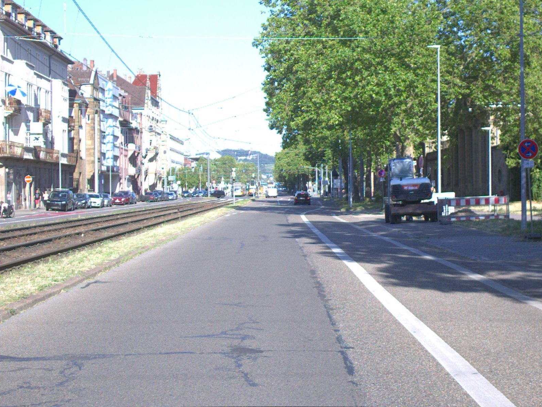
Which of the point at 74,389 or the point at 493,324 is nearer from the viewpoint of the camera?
the point at 74,389

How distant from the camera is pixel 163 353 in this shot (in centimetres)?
1068

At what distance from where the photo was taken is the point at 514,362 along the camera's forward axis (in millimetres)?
10436

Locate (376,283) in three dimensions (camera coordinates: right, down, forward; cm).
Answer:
(174, 130, 1906)

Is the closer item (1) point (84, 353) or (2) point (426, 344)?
(1) point (84, 353)

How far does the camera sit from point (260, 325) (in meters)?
13.0

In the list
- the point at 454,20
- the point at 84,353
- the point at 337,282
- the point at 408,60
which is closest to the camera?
the point at 84,353

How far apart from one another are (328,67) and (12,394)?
5339cm

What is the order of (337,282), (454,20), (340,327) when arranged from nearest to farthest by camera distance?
(340,327), (337,282), (454,20)

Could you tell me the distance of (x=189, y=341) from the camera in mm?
11612

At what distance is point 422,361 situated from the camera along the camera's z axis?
1034 cm

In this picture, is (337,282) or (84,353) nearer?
(84,353)

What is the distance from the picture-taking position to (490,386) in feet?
29.6

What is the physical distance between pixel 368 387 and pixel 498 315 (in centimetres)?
596

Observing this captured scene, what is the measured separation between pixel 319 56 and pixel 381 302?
47.3 metres

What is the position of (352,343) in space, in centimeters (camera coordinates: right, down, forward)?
(80, 137, 1141)

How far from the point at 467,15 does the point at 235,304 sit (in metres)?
52.6

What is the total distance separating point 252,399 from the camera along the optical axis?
8.33m

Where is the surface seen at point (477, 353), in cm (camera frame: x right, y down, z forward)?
(196, 141, 1098)

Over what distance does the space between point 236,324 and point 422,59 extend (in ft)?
160

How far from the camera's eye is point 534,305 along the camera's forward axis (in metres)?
16.0

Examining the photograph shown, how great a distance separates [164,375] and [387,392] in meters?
1.89

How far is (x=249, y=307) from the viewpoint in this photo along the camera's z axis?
1504 centimetres
